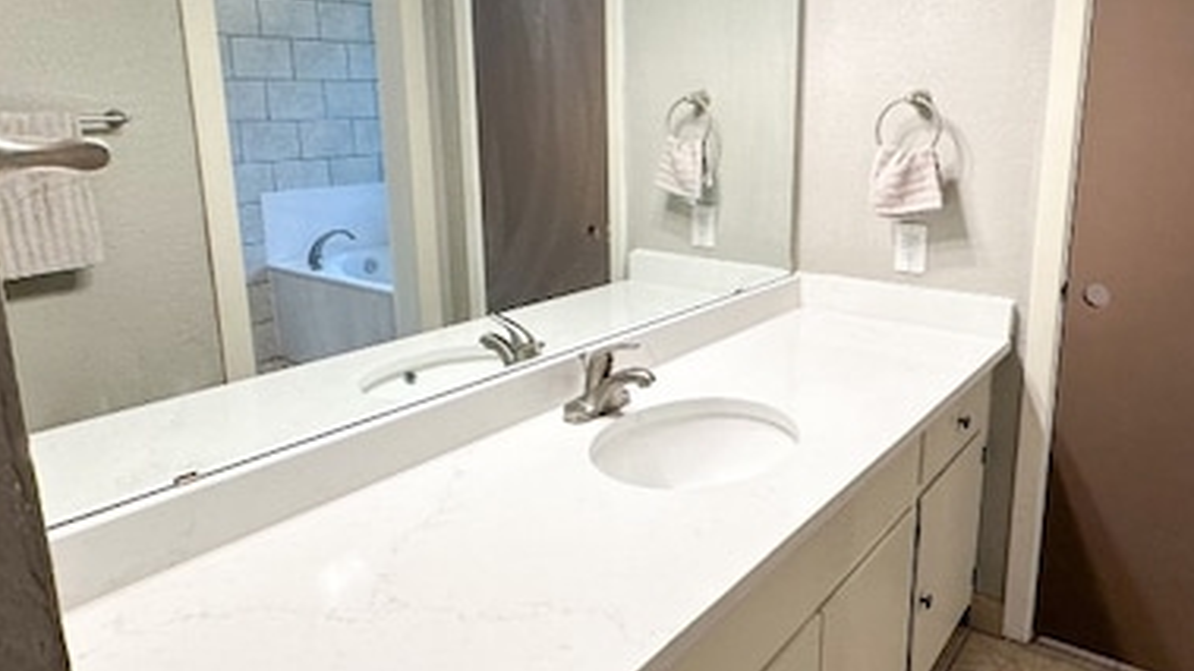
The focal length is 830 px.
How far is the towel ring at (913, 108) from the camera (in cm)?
187.3
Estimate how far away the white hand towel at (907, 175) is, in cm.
187.8
